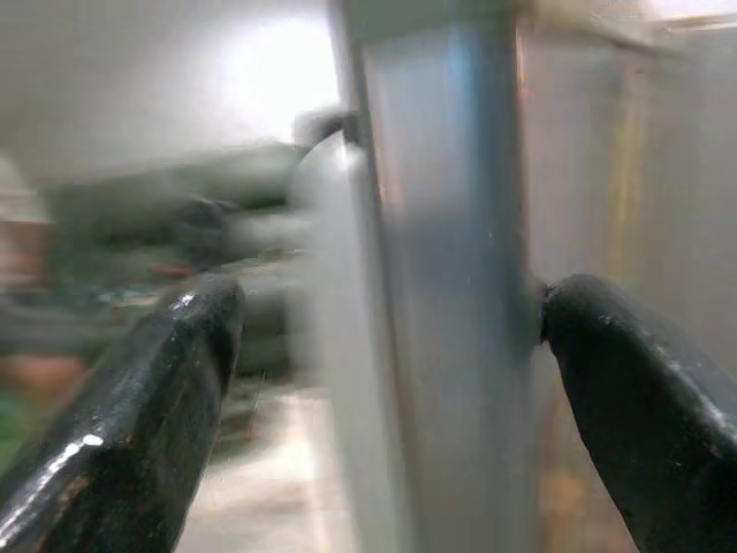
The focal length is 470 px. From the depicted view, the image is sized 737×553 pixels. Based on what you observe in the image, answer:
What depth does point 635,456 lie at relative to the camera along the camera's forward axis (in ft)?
0.231

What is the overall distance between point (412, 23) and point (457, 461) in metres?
0.089

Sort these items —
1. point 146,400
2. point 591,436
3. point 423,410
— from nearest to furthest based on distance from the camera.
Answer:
point 146,400 < point 591,436 < point 423,410

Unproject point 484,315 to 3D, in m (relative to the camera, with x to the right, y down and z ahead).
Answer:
(0.022, 0.008, 0.089)

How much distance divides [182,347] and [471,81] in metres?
0.063

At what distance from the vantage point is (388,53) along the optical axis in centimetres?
8.6

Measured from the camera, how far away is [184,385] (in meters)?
0.069

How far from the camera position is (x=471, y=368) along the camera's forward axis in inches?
3.71

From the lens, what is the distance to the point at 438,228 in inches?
3.52

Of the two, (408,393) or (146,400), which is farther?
(408,393)

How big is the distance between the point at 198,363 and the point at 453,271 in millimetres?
49

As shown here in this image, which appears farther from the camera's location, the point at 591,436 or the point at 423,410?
the point at 423,410

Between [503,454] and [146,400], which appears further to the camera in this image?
[503,454]

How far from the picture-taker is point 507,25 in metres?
0.076

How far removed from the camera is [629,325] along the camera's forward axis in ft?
0.238

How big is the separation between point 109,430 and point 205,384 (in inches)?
0.80

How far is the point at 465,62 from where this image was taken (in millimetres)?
77

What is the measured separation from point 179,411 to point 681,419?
68mm

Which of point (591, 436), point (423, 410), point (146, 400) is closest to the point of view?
point (146, 400)

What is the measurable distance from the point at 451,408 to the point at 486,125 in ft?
0.192

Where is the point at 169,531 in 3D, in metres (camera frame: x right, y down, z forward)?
(-0.029, 0.038, 0.068)

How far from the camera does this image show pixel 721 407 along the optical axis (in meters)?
0.057

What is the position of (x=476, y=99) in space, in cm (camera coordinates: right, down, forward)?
(1.8, -2.9, 7.8)
